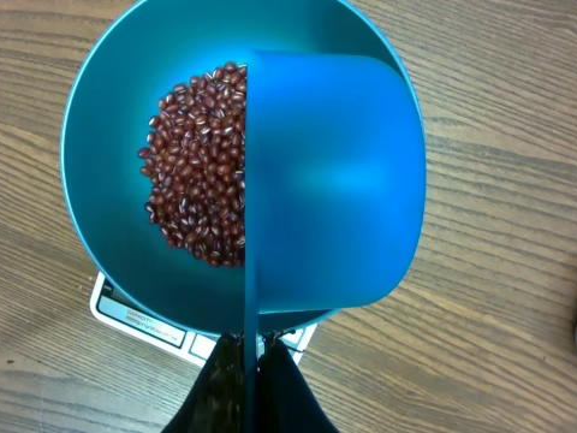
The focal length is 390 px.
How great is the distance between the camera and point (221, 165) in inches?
8.54

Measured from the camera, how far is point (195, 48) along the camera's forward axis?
21.1cm

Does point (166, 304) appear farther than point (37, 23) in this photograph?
No

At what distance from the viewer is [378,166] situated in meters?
0.094

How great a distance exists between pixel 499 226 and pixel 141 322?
0.260 metres

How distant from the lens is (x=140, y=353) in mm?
287

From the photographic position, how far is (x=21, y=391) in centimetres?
28.8

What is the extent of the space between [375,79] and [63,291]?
11.03 inches

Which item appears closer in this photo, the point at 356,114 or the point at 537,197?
the point at 356,114

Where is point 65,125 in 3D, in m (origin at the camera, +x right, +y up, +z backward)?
(-0.103, 0.042, -0.172)

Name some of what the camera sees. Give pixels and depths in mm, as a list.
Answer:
- scoop [331, 181]: 93 mm

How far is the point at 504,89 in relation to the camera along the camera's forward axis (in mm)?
275

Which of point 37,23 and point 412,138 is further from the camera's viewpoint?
point 37,23

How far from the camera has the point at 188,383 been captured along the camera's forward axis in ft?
0.948

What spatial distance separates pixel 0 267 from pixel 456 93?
356 mm

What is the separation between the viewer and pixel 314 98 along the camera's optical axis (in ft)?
0.311

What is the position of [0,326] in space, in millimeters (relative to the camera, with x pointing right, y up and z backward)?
(-222, -85, -284)

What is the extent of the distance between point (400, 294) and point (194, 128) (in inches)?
7.20
